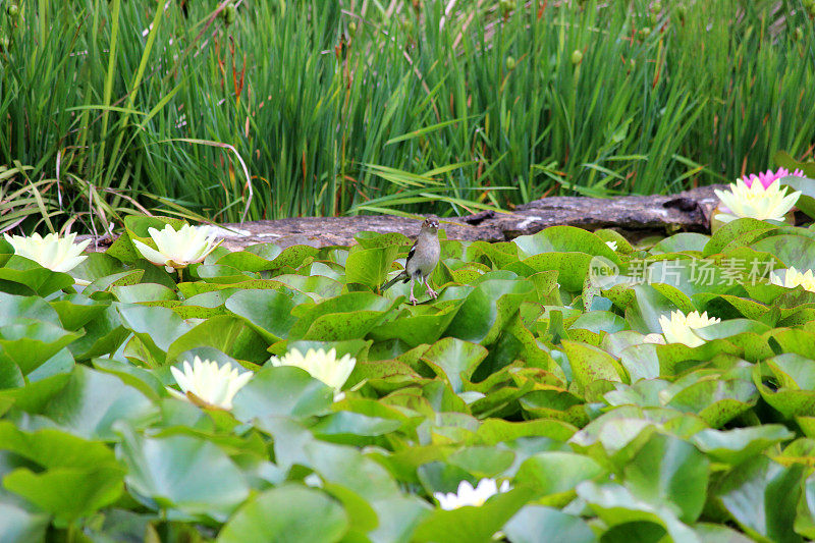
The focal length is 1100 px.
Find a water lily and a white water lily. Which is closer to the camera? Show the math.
Water lily: pixel (178, 246), depth ≈ 153.2 cm
White water lily: pixel (756, 202), depth ≈ 181.7 cm
Comparison: 153.2 < 181.7
Answer: water lily
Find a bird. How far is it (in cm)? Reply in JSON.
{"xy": [421, 259], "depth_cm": 152.7}
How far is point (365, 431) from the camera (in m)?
1.110
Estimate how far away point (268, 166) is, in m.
2.386
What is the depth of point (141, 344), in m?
1.288
